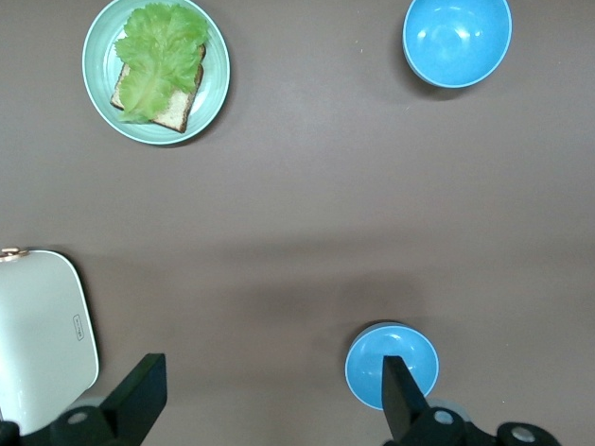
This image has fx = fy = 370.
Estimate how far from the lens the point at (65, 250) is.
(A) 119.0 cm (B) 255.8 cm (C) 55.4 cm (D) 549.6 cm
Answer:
(C) 55.4 cm
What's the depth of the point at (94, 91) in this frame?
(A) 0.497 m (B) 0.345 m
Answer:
(A) 0.497 m
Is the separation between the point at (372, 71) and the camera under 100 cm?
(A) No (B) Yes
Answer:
(B) Yes
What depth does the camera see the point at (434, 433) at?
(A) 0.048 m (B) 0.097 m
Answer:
(B) 0.097 m
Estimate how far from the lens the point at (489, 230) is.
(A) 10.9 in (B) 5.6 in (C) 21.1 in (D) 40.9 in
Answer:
(C) 21.1 in
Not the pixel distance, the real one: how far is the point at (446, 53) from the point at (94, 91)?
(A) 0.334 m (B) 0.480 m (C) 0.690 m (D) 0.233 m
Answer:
(B) 0.480 m
